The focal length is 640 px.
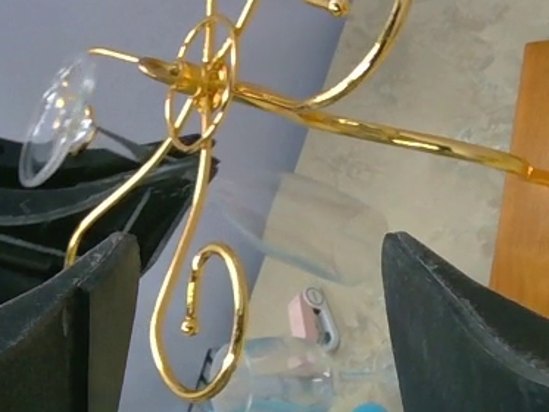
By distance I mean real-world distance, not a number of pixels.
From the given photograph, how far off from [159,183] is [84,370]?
22.4cm

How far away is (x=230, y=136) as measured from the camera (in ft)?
2.37

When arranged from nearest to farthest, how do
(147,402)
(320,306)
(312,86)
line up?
(320,306) → (312,86) → (147,402)

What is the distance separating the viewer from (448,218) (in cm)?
55.3

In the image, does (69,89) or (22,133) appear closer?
(69,89)

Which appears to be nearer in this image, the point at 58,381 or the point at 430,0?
the point at 58,381

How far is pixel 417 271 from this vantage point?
0.385 feet

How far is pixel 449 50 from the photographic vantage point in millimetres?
572

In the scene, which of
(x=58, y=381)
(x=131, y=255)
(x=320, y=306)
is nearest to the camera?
(x=58, y=381)

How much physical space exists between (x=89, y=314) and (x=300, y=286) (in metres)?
0.61

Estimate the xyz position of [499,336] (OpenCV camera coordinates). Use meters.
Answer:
(0.030, 0.017, 0.086)

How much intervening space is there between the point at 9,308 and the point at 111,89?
0.57 meters

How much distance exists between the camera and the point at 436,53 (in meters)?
0.58

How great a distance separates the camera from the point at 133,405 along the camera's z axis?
817mm

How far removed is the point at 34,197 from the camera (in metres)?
0.32

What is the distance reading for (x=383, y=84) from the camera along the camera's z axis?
0.64 meters

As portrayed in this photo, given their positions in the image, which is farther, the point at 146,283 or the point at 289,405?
the point at 146,283

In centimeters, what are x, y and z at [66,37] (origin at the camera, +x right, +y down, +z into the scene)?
(-19.7, -16.0, 59.7)

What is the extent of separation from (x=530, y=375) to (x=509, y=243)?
434mm

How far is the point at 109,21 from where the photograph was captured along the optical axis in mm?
611

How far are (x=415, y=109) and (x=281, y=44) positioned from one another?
0.611 ft

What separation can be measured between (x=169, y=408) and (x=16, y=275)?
570 mm

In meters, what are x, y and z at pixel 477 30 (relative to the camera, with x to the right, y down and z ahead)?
(0.175, -0.152, 0.547)
